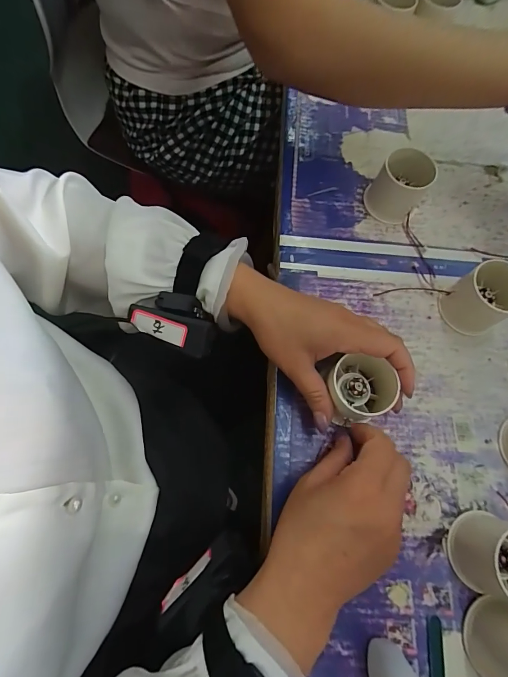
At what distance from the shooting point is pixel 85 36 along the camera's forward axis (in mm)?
625

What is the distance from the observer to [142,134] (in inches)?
22.18

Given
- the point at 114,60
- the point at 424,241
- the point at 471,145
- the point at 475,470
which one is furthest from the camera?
the point at 114,60

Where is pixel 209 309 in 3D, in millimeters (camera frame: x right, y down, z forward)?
(-36, -23, 284)

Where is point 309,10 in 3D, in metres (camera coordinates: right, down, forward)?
(0.046, -0.274, 0.296)

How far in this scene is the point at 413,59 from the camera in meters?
0.284

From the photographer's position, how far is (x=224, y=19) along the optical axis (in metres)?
0.455

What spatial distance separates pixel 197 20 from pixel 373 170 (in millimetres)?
300

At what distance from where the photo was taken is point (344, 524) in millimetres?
212

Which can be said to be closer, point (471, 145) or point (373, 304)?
point (373, 304)

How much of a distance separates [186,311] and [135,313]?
42 millimetres

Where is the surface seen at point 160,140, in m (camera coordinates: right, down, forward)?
(-0.146, -0.310, 0.555)

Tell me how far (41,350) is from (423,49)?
35.4cm

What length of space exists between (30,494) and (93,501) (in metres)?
0.056

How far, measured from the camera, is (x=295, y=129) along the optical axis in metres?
0.412

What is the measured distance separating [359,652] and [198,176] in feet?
2.034

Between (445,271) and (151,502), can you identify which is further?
(445,271)

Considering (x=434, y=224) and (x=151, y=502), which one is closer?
(x=151, y=502)

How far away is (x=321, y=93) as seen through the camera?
34.4 centimetres

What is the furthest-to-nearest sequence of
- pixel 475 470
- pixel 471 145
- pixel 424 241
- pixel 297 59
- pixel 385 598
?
pixel 471 145, pixel 424 241, pixel 297 59, pixel 475 470, pixel 385 598

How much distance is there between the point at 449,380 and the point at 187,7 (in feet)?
1.703

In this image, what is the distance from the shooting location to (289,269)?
34.8cm

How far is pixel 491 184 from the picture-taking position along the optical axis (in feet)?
1.301
